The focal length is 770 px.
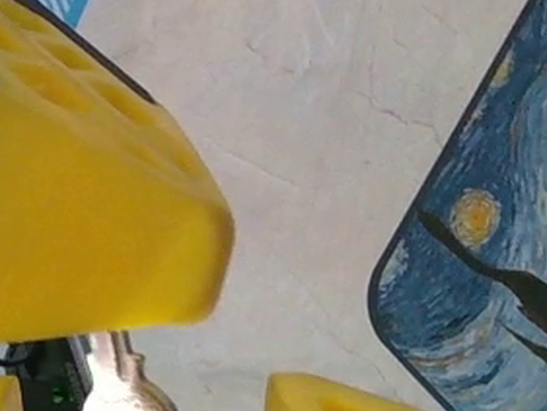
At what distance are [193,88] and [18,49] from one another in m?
0.342

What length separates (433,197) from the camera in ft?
0.657

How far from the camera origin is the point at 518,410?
6.87 inches

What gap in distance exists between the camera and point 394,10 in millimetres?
328

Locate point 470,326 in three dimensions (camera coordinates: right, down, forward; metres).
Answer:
(0.043, 0.026, 0.186)

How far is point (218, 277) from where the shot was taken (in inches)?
3.89

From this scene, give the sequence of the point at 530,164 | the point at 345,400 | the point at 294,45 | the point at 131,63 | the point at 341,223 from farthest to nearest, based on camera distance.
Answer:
1. the point at 131,63
2. the point at 294,45
3. the point at 341,223
4. the point at 530,164
5. the point at 345,400

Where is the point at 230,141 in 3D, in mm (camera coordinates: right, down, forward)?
(-23, -34, 404)

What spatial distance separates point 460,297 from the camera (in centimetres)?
18.9

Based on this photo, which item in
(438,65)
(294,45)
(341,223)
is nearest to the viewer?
(438,65)

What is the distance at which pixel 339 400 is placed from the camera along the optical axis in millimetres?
87

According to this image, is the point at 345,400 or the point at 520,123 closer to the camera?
the point at 345,400

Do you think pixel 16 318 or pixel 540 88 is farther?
pixel 540 88

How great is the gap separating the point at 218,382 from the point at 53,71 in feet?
0.967

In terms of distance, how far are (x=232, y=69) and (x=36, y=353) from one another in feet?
0.753

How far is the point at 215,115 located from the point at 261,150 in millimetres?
51

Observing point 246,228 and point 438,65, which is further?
point 246,228

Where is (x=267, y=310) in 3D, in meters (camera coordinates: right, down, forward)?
(-0.004, 0.047, 0.358)

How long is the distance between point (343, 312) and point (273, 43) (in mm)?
143

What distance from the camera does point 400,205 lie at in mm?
308

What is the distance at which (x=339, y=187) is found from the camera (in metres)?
0.336

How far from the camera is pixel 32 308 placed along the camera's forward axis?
88mm
